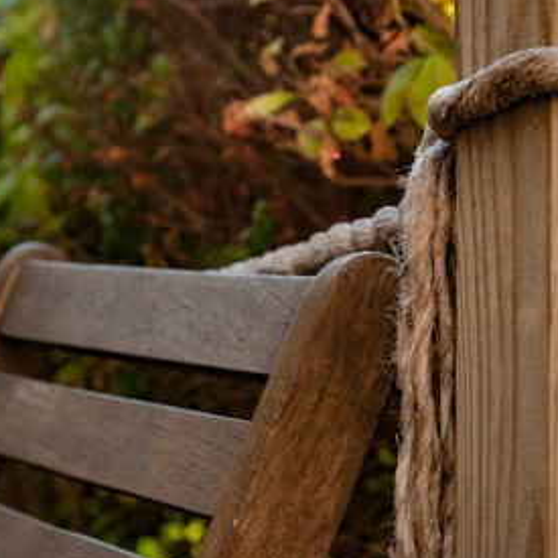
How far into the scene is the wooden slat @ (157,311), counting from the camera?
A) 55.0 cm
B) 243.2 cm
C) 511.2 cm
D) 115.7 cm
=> D
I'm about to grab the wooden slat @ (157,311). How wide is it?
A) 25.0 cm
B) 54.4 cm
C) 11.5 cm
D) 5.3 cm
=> D
